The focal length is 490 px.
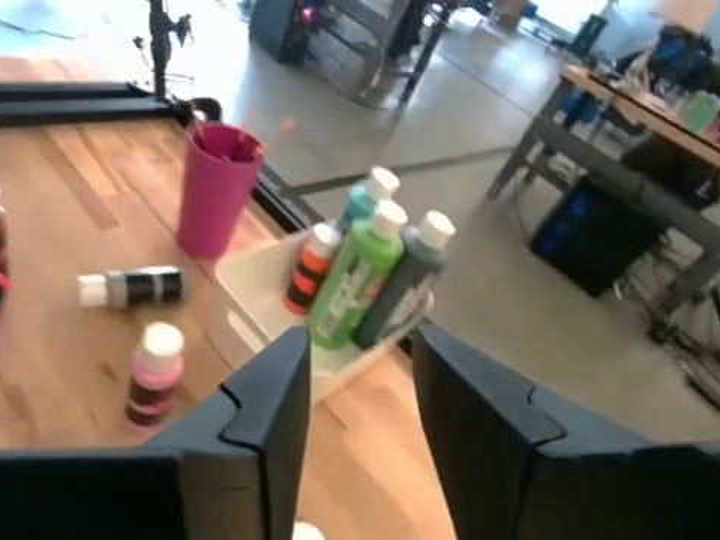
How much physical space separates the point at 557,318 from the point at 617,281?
0.608 meters

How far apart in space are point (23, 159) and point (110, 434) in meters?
0.361

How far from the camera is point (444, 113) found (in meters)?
3.923

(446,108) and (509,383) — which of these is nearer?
(509,383)

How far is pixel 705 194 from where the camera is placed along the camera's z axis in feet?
8.447

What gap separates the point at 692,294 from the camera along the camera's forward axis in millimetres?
2580

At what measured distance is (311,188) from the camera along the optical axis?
2387mm

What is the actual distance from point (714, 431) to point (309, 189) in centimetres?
206.0

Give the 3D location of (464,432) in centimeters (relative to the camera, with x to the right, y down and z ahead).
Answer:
(1.7, 2.7, 8.4)

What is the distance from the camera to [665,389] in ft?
7.429

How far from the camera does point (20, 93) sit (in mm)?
586

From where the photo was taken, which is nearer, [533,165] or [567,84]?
[567,84]

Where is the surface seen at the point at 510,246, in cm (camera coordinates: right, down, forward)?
(81.0, -12.7, 270.4)

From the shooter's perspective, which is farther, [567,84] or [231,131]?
[567,84]

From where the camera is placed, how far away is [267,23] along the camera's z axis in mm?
3346

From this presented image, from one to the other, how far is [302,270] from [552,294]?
2.267 metres

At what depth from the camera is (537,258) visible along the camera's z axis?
8.916 feet

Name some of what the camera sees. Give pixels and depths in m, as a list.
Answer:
- smooth magenta cup (218,189): 0.469 m
